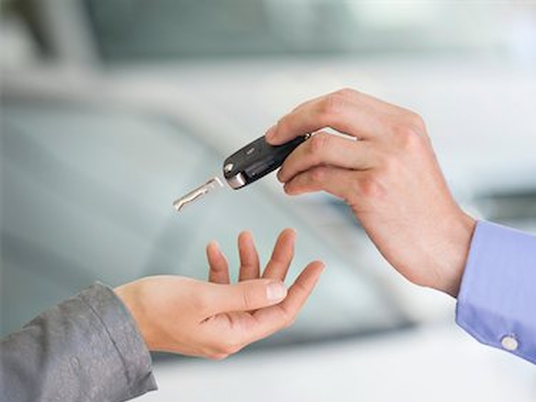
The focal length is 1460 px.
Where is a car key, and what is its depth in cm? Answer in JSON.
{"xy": [245, 167], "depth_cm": 107.9}
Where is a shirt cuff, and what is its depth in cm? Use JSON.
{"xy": [523, 294], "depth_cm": 108.4}
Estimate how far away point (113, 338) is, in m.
1.01
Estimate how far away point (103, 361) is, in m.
1.01
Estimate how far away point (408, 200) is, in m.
1.07
